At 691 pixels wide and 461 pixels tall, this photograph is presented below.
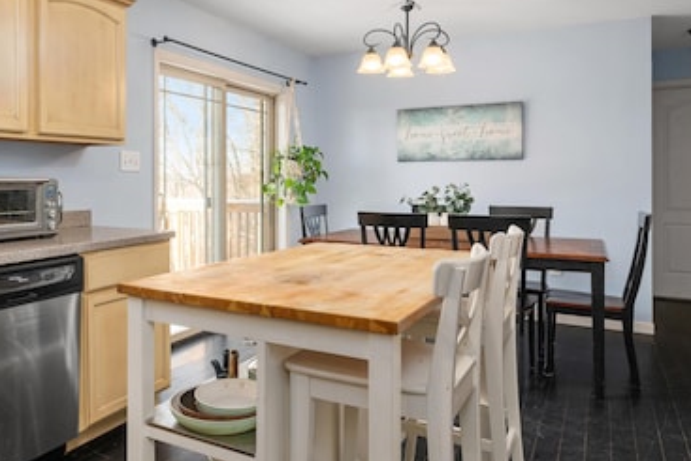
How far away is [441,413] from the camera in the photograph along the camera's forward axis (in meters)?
1.49

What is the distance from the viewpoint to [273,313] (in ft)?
4.68

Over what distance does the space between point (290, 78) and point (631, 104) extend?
9.08ft

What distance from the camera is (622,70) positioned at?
4804 mm

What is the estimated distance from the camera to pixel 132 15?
3387mm

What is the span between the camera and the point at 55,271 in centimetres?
221

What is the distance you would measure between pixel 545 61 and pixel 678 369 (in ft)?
8.13

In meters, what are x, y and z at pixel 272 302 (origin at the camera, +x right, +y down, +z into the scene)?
(-0.19, 0.17, 1.45)

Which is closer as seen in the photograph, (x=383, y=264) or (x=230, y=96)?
(x=383, y=264)

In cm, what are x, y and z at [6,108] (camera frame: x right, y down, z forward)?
(-147, -53, 231)

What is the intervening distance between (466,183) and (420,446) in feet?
9.95

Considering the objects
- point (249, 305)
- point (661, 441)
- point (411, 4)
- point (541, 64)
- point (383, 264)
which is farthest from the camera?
point (541, 64)

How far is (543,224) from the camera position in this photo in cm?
510

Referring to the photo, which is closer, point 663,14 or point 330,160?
point 663,14

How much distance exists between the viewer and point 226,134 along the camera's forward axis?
4.63 meters

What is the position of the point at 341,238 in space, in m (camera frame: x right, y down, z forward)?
(-0.05, 0.04, 4.12)

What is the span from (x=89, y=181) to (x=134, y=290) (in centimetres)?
182

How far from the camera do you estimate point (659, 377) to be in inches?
151

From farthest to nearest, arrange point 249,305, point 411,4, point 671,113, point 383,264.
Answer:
1. point 671,113
2. point 411,4
3. point 383,264
4. point 249,305

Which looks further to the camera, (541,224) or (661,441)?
(541,224)

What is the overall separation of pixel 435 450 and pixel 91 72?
2.34 meters

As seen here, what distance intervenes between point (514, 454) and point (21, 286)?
1899 millimetres

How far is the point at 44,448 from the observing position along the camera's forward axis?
2.23 metres
